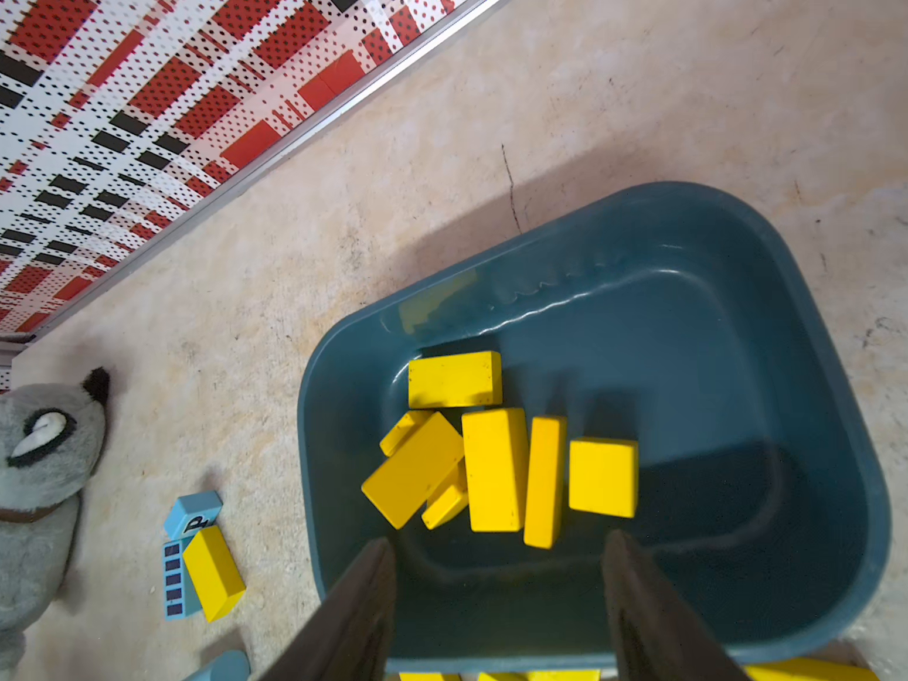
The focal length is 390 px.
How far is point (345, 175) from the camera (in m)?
0.33
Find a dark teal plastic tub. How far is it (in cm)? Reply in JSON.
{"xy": [645, 311], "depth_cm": 21.5}
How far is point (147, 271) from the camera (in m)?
0.43
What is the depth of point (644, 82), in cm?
23.6
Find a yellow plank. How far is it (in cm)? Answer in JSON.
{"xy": [461, 379], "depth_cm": 24.0}
